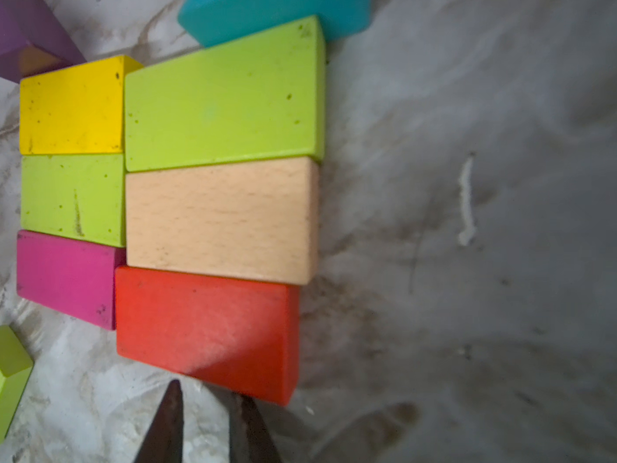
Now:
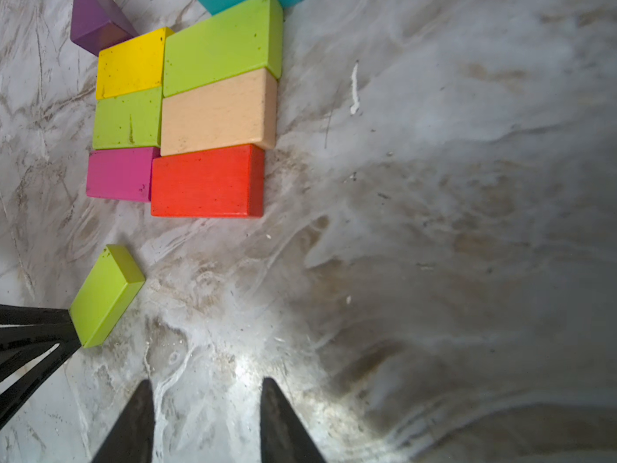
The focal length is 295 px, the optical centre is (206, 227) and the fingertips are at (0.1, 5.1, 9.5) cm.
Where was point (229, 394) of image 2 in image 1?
out of view
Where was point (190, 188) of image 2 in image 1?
[180, 331]
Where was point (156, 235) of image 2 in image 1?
[128, 362]
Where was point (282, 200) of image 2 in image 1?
[332, 359]
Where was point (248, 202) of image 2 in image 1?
[285, 381]
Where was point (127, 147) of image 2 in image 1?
[73, 238]
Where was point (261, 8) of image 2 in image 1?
[300, 47]
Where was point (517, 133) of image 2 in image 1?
out of view
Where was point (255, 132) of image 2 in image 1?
[296, 269]
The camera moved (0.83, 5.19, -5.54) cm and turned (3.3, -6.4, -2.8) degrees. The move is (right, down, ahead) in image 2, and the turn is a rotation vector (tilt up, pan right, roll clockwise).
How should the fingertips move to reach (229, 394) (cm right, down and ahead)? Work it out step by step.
In image 1: out of view, so can't triangulate
Depth ≈ 14.3 cm
Right of the camera ≈ 1.1 cm
Down from the camera ≈ 7.6 cm
From the fingertips = (right, down, depth) − fingertips = (1.1, 7.6, 14.3) − (0.1, 5.1, 9.5) = (1.0, 2.5, 4.8) cm
Between the fingers? no
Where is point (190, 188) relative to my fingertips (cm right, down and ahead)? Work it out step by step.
In image 1: (180, 331)
Lens distortion: small
With the camera's turn undone = (180, 331) rotated by (-3.3, 6.4, 2.8) degrees = (207, 349)
Shift in y = 349 − 188 = 161 px
Pixels from centre = 349 − 227 = 122 px
Depth = (focal length × move down − pixels from centre × move ahead) / shift = (295 × 5.19 − 122 × (-5.54)) / 161 = (1531.05 − (-675.88)) / 161 = 2206.93 / 161 = 13.7 cm
Right of the camera = (x − centre x) × depth / focal length = (190 − 206) × 13.7 / 295 = -0.7 cm
Down from the camera = (y − centre y) × depth / focal length = (188 − 227) × 13.7 / 295 = -1.8 cm
From the fingertips = (right, down, depth) − fingertips = (-0.7, -1.8, 13.7) − (0.1, 5.1, 9.5) = (-0.8, -6.9, 4.2) cm
Between the fingers? no
